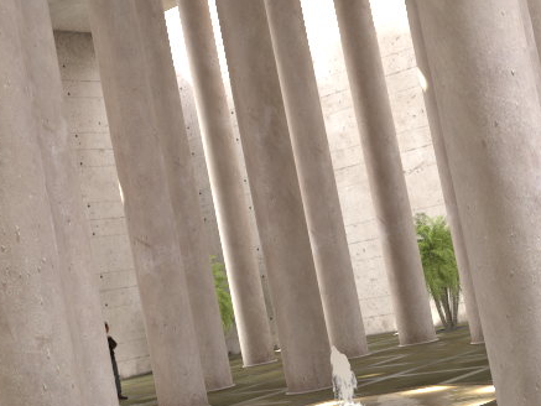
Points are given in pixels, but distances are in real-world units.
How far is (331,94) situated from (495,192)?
73.9 feet

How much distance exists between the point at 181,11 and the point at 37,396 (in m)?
20.0

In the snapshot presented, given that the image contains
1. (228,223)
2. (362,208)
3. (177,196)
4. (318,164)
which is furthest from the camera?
(362,208)

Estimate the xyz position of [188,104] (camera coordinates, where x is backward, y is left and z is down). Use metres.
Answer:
(-34.52, 2.58, -3.09)

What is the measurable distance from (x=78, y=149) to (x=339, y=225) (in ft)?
37.4

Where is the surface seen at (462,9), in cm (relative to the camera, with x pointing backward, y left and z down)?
(-892, -152, -154)

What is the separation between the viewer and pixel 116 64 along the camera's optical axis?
1780 cm

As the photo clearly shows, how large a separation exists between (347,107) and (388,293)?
17.4 ft

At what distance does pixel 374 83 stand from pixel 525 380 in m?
16.1

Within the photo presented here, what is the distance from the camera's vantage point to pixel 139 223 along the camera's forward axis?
57.8 ft

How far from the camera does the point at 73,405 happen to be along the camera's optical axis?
8905 millimetres

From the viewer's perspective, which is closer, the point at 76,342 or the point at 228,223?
the point at 76,342

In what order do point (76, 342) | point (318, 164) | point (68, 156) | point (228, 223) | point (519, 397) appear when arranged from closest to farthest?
point (519, 397) → point (76, 342) → point (68, 156) → point (318, 164) → point (228, 223)

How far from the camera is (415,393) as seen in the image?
47.5ft

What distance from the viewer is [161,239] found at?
17.6 m

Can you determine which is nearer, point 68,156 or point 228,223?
point 68,156

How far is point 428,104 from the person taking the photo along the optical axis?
21438 millimetres

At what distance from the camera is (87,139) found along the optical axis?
1278 inches

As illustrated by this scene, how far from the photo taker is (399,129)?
2982 centimetres

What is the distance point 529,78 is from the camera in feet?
29.5

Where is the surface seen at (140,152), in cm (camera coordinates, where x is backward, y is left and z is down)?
(-1768, 210, -81)

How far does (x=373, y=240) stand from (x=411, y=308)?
6710 millimetres
